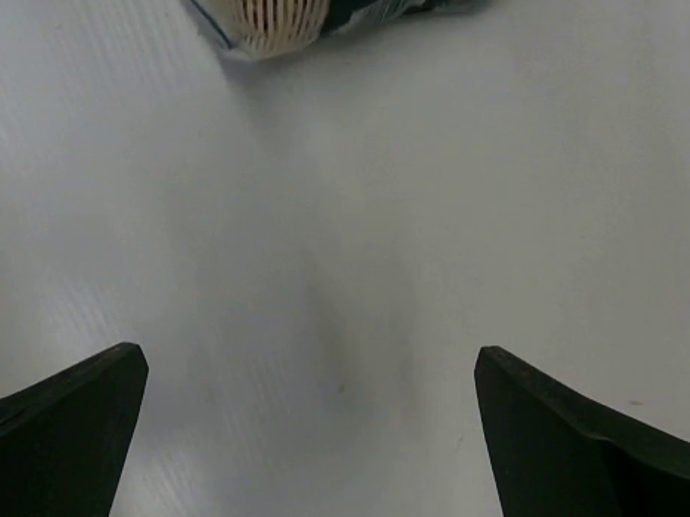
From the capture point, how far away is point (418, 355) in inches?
11.11

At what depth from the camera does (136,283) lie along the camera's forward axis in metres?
0.253

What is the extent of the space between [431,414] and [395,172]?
0.406 ft

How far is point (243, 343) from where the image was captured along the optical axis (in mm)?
267

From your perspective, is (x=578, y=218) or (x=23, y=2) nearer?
(x=23, y=2)

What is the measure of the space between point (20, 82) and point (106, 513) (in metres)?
0.174

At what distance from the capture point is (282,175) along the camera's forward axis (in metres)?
0.249

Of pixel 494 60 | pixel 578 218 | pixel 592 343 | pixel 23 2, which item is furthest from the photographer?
pixel 592 343

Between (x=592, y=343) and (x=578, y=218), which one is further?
(x=592, y=343)

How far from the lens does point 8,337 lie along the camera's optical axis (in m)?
0.250

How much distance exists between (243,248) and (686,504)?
21.2 centimetres

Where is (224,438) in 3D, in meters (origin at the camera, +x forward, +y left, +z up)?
(0.279, 0.059, -0.088)

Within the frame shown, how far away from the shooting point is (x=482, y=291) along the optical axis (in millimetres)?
278

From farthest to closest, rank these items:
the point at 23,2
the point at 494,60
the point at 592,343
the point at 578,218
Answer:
the point at 592,343 → the point at 578,218 → the point at 494,60 → the point at 23,2

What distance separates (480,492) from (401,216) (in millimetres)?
160

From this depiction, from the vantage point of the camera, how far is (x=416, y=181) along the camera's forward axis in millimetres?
258

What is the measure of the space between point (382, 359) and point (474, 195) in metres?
0.088

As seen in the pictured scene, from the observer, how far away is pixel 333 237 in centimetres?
26.0

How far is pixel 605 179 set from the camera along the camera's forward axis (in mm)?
271

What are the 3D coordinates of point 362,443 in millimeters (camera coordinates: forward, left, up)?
(292, -9, -93)

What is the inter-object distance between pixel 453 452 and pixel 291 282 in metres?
0.127

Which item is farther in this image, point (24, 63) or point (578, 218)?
point (578, 218)

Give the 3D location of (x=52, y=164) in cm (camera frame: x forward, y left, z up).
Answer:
(23.4, 11.8, 3.8)
